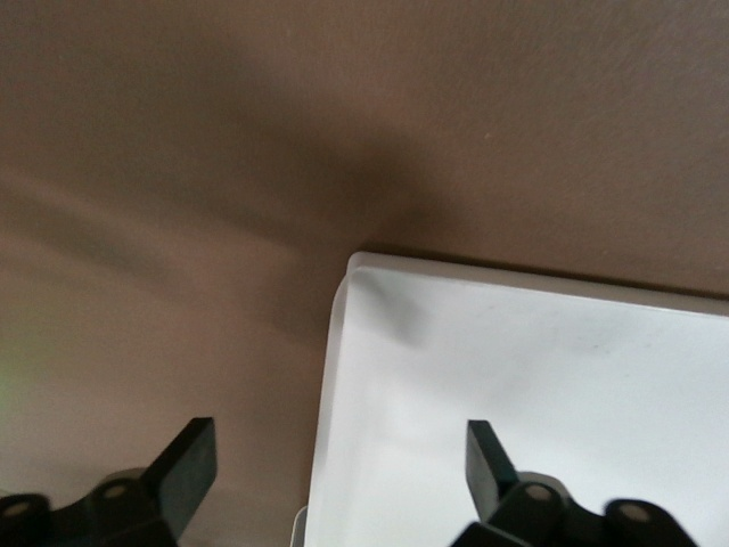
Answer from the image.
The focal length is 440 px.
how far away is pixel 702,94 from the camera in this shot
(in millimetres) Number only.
113

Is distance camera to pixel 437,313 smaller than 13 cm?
No

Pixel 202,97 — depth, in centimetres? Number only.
12

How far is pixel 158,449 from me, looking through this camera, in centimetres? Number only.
32

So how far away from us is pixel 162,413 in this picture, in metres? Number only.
0.28

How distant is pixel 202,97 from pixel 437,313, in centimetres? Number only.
11

